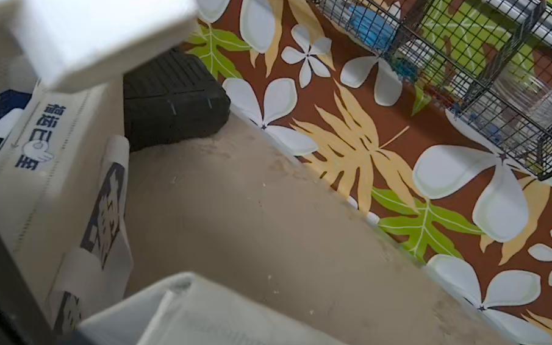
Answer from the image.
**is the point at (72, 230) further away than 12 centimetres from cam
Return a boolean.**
true

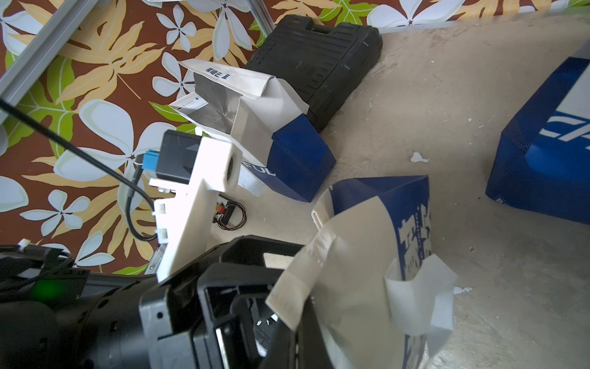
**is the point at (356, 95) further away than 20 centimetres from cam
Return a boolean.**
true

